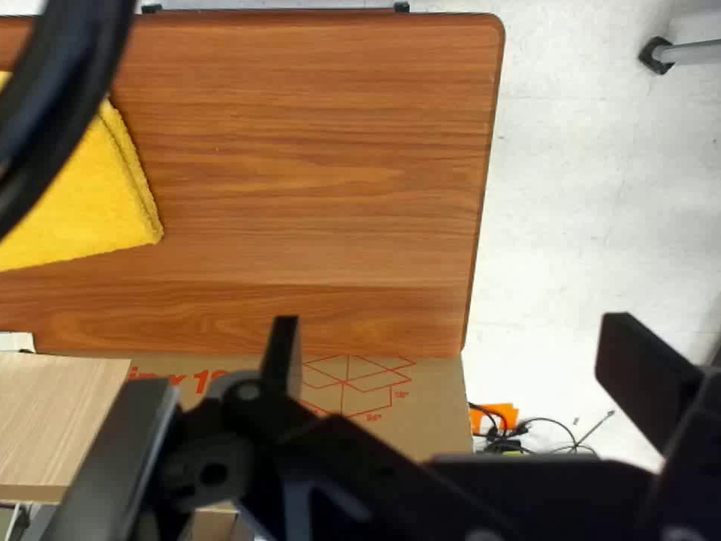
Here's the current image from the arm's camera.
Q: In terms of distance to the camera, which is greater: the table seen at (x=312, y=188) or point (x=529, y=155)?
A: The farther one is point (x=529, y=155).
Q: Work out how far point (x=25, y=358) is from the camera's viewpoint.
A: 620 mm or so.
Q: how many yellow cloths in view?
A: one
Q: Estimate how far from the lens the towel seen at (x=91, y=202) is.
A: It's roughly 504 mm from the lens.
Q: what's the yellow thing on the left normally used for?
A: wiping or drying things
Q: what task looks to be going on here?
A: unclear, maybe folding or moving a towel
